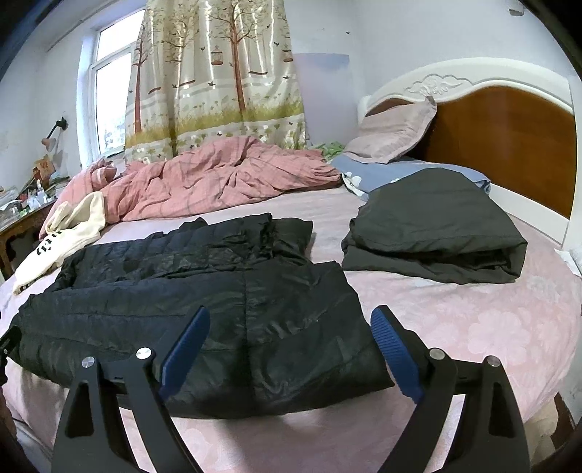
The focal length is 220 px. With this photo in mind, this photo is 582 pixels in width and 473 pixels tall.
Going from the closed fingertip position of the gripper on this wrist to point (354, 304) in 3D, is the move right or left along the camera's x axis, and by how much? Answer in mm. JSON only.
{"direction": "right", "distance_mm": 51}

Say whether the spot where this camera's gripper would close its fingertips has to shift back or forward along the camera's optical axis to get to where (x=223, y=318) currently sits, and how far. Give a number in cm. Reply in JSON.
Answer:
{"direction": "forward", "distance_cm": 4.6}

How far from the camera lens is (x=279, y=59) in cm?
106.0

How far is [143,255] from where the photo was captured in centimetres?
34.0

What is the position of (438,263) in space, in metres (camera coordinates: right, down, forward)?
(0.202, 0.024, 0.254)

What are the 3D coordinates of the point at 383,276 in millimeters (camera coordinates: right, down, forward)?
(123, 41, 274)

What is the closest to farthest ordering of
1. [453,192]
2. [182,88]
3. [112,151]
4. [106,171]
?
[453,192] → [106,171] → [182,88] → [112,151]

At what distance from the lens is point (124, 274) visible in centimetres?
28.6

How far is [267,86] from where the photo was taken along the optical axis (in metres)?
1.108

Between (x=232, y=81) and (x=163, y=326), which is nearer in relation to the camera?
(x=163, y=326)

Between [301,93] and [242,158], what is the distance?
0.766 m

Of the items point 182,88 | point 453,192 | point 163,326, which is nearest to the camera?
point 163,326

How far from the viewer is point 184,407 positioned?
0.385 feet

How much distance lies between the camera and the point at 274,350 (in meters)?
0.147

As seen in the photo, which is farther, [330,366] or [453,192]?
[453,192]

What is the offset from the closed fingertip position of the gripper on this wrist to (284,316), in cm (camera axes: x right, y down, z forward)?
(-0.5, 2.1, 4.6)

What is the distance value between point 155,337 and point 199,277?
0.279ft

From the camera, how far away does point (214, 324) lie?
16.9 cm

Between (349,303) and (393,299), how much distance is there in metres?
0.092

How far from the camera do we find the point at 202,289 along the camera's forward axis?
208 millimetres

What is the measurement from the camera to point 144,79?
0.890 metres

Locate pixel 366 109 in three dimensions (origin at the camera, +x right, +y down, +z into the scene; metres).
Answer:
(0.505, -0.902, 1.224)

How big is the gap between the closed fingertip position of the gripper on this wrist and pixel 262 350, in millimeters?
48

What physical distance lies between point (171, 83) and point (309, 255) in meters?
1.494

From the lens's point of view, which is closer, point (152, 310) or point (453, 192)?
point (152, 310)

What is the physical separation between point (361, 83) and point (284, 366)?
5.604ft

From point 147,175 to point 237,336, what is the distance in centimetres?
89.7
